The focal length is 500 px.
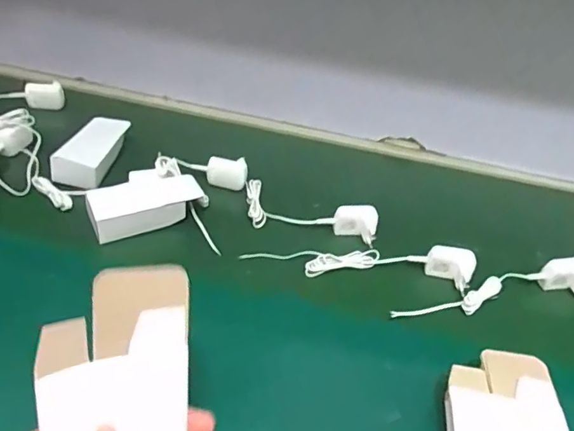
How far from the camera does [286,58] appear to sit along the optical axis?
1.003m

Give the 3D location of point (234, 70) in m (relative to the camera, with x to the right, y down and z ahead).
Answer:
(-0.106, -0.294, 1.008)

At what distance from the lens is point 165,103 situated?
0.970 meters

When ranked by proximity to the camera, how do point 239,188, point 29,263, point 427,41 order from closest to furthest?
point 29,263, point 239,188, point 427,41

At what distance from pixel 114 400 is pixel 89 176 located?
1.517 ft

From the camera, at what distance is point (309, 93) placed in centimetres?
111.3

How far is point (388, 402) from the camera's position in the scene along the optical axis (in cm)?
51.0

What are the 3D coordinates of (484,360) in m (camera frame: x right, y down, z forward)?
(0.204, 0.149, 0.512)

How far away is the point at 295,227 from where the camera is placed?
72.5cm

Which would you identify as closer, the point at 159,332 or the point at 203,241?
the point at 159,332

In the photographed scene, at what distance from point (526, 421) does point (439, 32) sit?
86.4cm

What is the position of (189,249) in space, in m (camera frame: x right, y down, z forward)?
(-0.128, 0.045, 0.653)

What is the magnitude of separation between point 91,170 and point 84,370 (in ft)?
1.479

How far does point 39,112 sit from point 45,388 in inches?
29.72

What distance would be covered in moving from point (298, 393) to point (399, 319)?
164 millimetres

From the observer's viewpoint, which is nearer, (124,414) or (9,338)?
(124,414)

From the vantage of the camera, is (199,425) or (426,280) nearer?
(199,425)

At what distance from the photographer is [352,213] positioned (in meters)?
0.705

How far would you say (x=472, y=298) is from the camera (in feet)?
2.070

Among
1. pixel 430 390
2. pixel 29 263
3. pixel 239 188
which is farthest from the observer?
pixel 239 188

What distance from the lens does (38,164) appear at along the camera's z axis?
78.2 cm

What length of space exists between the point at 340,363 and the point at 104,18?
79.0 cm

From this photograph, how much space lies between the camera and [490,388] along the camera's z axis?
485 mm
